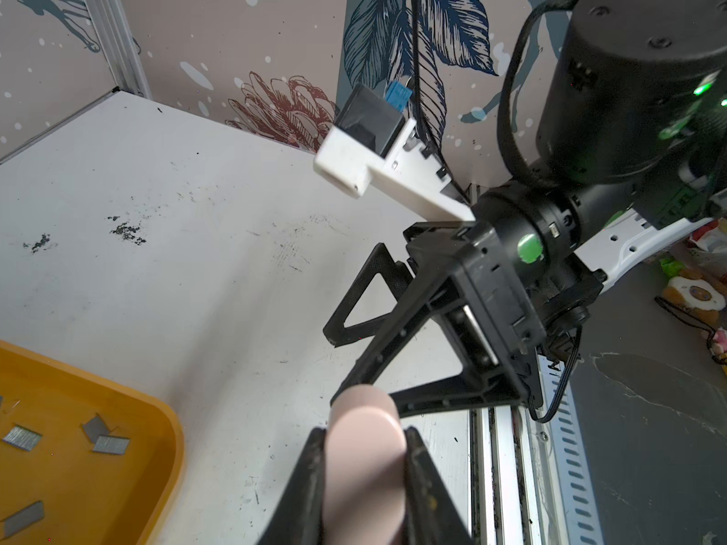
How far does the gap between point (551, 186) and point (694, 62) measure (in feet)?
0.232

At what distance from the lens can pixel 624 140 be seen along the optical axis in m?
0.126

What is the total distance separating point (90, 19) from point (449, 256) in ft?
2.520

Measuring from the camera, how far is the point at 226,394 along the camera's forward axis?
33.0cm

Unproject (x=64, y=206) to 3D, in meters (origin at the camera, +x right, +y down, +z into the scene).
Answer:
(-0.409, -0.085, 0.417)

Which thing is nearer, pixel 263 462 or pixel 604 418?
pixel 263 462

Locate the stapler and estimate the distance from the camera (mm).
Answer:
(363, 482), 81 mm

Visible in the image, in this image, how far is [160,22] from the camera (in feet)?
1.742

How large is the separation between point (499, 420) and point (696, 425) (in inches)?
11.40

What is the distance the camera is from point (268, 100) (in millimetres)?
591

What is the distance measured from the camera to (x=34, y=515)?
24.9 cm

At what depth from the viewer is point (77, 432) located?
0.934ft

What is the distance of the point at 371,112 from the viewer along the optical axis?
152mm

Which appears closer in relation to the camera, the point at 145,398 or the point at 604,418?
the point at 145,398

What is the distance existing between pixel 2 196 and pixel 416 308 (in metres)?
0.587

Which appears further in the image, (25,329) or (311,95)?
(311,95)

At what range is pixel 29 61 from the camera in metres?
0.459

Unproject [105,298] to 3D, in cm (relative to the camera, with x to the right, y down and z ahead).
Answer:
(-30.3, 2.8, 36.0)
